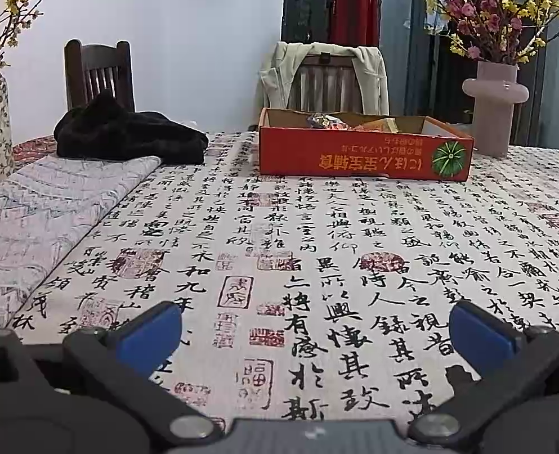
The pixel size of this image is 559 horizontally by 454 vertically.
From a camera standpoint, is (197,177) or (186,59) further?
(186,59)

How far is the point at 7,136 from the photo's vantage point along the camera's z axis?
543mm

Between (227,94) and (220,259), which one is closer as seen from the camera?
(220,259)

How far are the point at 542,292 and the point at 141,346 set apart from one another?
0.323m

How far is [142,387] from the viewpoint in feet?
0.238

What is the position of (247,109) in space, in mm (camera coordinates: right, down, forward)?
(-172, -603, 2120)

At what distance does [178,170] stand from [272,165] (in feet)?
0.473

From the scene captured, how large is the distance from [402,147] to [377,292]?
0.330 metres

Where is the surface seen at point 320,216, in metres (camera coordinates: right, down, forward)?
(0.044, -0.012, 0.460)

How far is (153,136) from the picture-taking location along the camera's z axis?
0.669 meters

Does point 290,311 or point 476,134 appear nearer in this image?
point 290,311

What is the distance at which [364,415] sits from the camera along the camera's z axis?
0.199 m

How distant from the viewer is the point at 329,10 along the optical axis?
1.624 m

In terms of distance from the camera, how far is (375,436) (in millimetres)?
58

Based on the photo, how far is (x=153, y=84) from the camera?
6.444 feet

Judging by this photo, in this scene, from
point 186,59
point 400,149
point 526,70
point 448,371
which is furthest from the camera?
point 526,70

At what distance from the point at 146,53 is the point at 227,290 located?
1.923 metres

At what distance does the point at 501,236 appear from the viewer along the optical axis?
0.412 m

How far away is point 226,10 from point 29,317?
2.020 meters

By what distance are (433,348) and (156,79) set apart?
6.642ft

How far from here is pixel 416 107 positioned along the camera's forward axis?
2242 mm

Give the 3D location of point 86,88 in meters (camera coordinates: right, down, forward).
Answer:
(-0.540, -0.372, 1.032)

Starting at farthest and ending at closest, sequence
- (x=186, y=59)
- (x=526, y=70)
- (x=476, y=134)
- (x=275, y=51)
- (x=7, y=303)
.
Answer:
1. (x=526, y=70)
2. (x=186, y=59)
3. (x=275, y=51)
4. (x=476, y=134)
5. (x=7, y=303)
